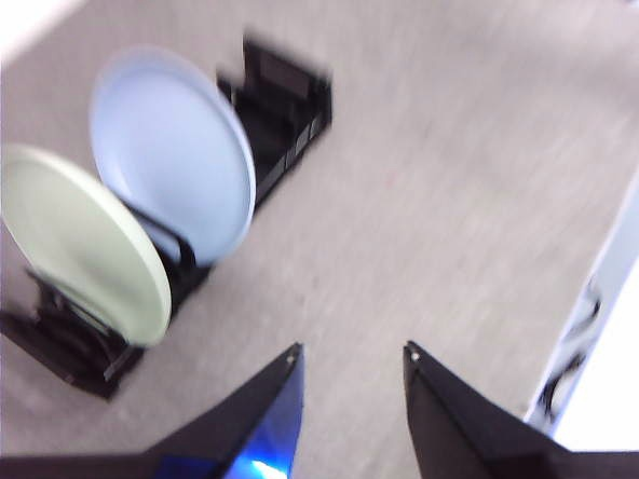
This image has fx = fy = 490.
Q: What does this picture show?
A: A pale green plate and a light blue plate stand in a black rack on a grey surface, with dark gripper fingers at the bottom edge.
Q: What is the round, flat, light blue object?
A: It is a plate.
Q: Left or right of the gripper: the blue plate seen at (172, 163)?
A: left
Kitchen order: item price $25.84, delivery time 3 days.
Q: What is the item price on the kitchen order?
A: The item price is $25.84.
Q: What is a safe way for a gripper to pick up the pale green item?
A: Grip it gently by the rim
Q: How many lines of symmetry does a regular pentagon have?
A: A regular pentagon has five lines of symmetry.
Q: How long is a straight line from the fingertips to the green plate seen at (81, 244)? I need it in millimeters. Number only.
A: 428
